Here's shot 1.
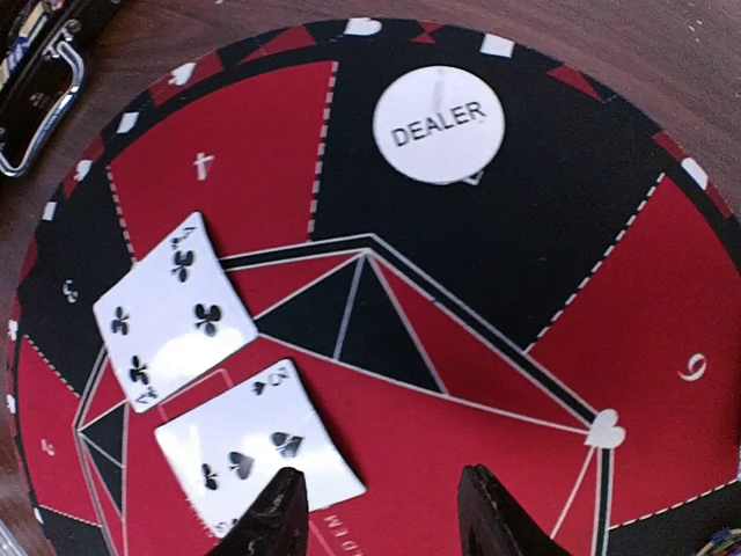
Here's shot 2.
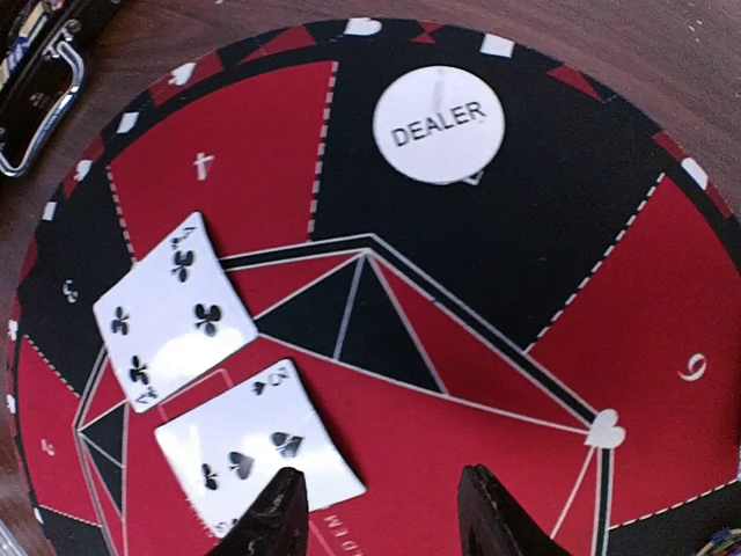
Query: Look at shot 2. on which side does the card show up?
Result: left
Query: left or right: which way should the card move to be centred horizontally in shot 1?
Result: right
